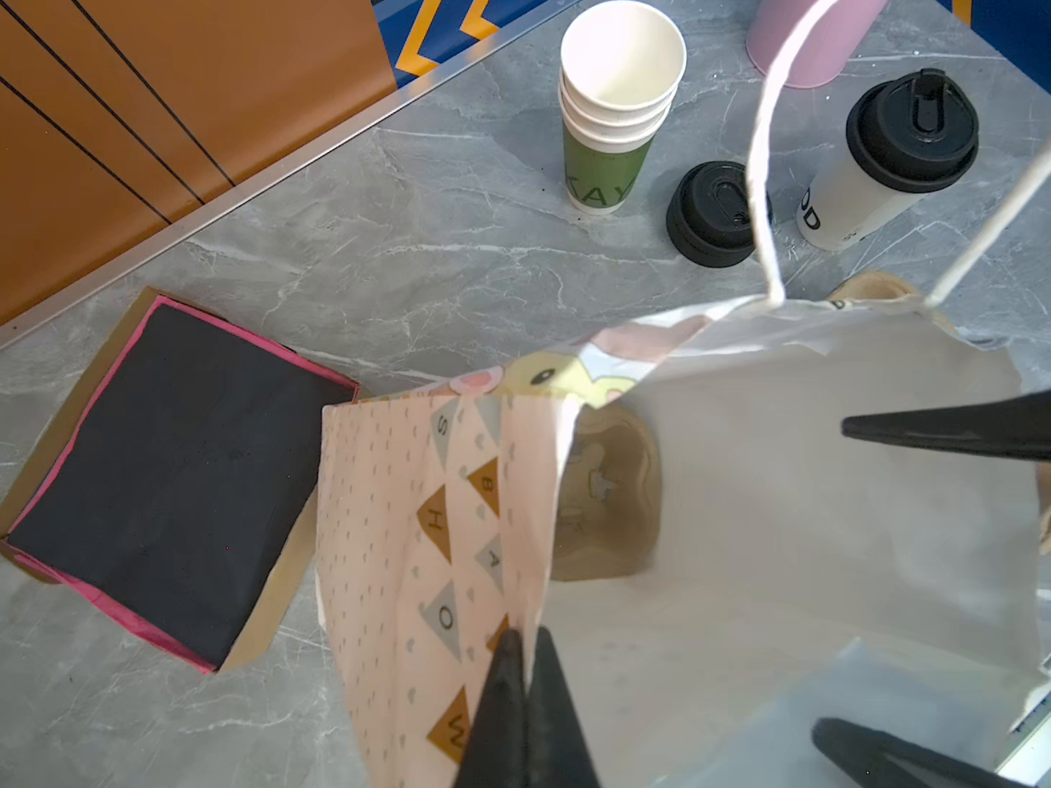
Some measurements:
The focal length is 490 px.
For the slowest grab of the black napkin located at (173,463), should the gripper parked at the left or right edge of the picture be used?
Right
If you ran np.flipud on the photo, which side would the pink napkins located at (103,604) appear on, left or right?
Left
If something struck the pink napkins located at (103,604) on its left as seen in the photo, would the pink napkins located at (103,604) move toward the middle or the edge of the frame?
The middle
